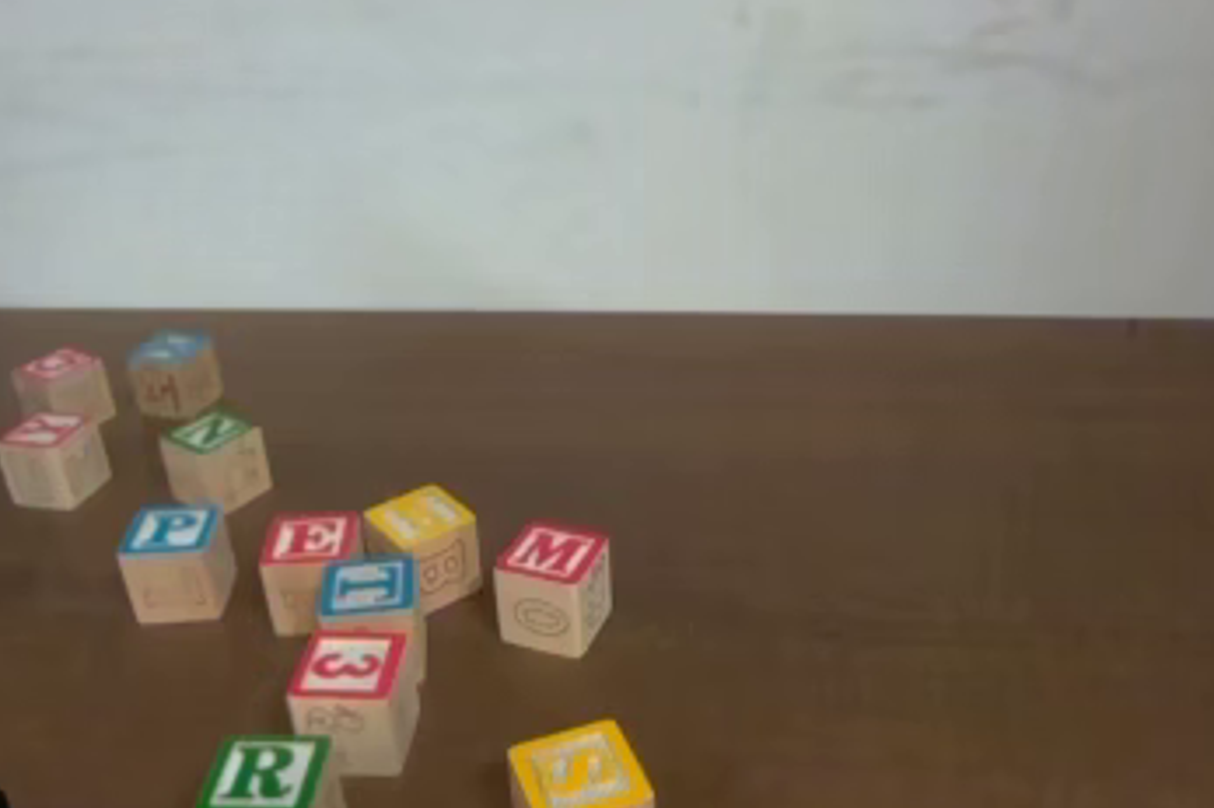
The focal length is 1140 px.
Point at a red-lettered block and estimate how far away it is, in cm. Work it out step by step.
Location: (554, 568)
Endpoints: (544, 649), (562, 524)
Span in the image = sqrt((562 - 544)^2 + (649 - 524)^2) = 126 px
True span ≈ 4.2 cm
Depth = focal length * true span / span in the image = 1140 * 4.2 / 126 = 38.0 cm
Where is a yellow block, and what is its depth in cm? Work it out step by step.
Location: (582, 778)
Endpoints: (525, 790), (636, 757)
Span in the image = sqrt((636 - 525)^2 + (790 - 757)^2) = 116 px
True span ≈ 3.0 cm
Depth = focal length * true span / span in the image = 1140 * 3.0 / 116 = 29.5 cm
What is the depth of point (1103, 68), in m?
0.54
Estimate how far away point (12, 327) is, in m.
0.66
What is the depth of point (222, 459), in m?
0.46
